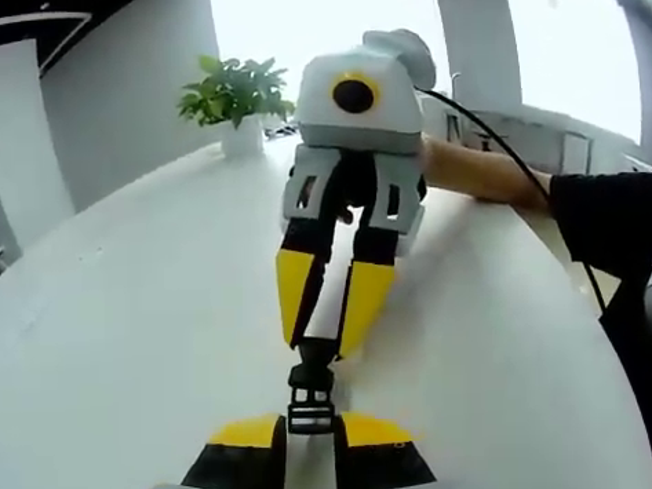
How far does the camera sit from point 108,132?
7.144 ft

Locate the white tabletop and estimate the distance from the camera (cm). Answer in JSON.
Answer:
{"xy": [94, 347], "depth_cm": 17.8}

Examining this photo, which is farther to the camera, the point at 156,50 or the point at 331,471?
the point at 156,50

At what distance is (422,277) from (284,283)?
122mm

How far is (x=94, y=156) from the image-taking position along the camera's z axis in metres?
2.25

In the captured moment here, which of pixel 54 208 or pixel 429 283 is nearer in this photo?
pixel 429 283

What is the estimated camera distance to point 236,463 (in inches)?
2.48

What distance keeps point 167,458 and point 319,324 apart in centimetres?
12.6

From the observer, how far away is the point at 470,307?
0.18 m

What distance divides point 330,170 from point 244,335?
0.12 meters

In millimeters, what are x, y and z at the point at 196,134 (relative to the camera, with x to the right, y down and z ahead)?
(-1120, -1018, 2302)

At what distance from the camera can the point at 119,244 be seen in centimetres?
37.6

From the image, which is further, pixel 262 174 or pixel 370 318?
pixel 262 174

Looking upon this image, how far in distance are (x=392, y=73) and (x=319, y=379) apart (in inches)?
6.31

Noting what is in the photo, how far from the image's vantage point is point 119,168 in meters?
2.36

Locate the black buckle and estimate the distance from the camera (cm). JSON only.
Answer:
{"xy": [310, 396], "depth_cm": 12.0}

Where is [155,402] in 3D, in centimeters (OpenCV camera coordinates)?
(-10.3, 9.3, 13.5)

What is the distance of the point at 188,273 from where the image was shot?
0.874 ft

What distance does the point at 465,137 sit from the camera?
1.91 m
